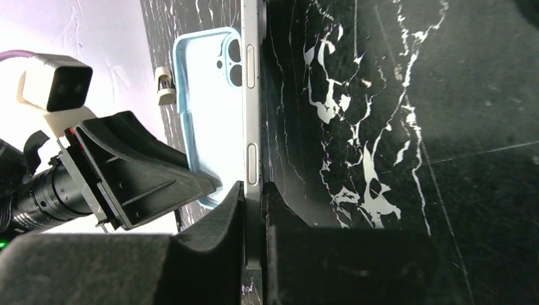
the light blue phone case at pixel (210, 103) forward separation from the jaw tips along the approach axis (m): 0.091
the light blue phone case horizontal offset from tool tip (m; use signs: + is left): +0.038
